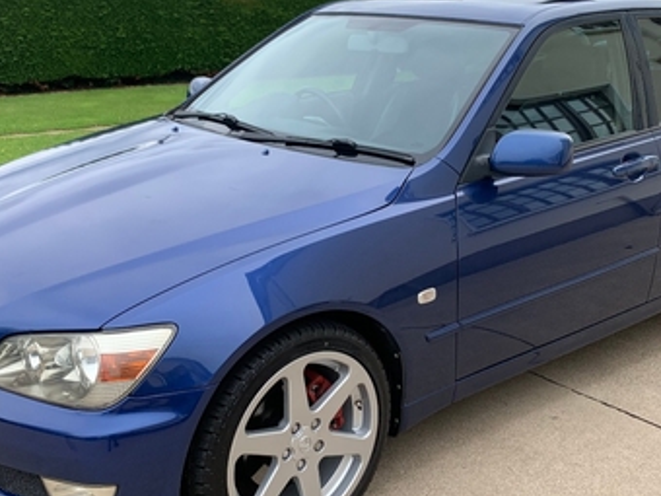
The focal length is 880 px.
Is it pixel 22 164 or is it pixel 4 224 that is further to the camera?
pixel 22 164

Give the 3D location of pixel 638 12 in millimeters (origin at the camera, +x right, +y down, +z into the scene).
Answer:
(1328, -1014, 3793)

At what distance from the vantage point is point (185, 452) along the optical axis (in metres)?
2.33

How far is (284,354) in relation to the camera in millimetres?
2467

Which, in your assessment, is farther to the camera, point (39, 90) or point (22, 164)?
point (39, 90)

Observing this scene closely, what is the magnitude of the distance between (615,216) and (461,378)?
950 millimetres

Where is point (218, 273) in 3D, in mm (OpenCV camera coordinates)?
(-304, 68, 2405)

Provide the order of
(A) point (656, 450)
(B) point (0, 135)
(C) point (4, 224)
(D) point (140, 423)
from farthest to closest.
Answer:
(B) point (0, 135) → (A) point (656, 450) → (C) point (4, 224) → (D) point (140, 423)

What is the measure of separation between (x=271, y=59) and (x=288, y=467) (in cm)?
198

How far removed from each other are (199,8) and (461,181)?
16.4 m

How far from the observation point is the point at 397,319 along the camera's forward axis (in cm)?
275

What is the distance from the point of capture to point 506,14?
342cm

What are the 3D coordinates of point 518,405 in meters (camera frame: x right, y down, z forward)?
(0.77, 0.65, 3.65)

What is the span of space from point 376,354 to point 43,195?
123 centimetres

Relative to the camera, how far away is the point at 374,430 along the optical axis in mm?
2804

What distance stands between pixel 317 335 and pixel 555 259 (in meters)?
1.14

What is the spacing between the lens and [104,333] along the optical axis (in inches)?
88.3

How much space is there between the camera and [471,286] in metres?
2.97

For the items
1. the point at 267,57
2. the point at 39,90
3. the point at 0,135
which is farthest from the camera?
the point at 39,90

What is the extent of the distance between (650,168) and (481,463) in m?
1.40

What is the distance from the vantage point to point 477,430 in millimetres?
3432

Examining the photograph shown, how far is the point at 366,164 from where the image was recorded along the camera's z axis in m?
2.97
